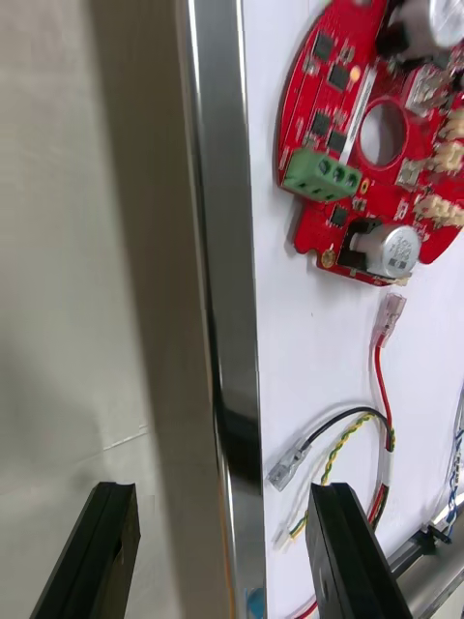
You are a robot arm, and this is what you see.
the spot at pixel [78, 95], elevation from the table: 0 mm
